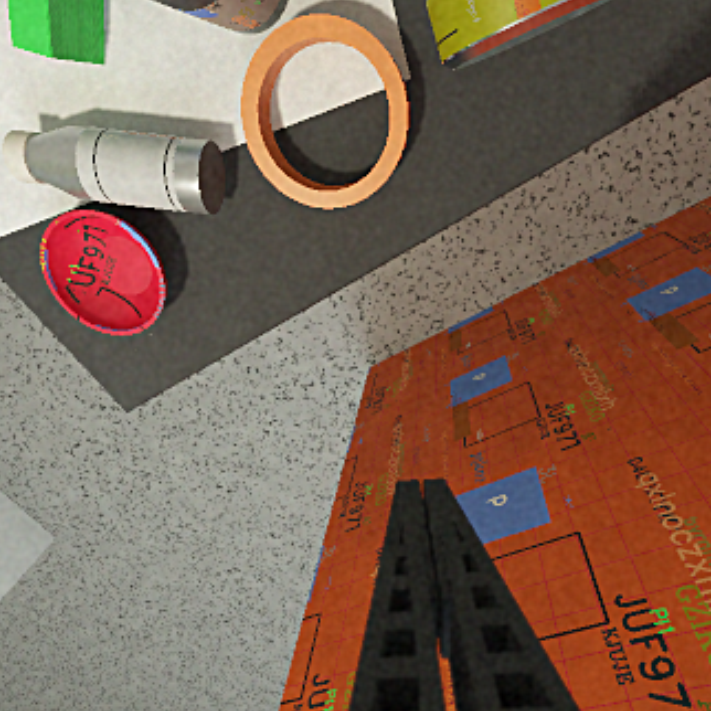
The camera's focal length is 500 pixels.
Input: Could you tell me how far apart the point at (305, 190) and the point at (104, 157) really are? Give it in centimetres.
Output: About 12 cm
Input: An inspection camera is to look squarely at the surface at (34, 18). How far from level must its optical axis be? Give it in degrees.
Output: About 90°
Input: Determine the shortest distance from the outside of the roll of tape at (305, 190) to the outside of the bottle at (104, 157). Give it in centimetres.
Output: About 2 cm
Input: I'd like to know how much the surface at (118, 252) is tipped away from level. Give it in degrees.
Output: About 0°
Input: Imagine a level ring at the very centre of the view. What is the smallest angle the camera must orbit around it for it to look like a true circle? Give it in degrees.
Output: About 27°
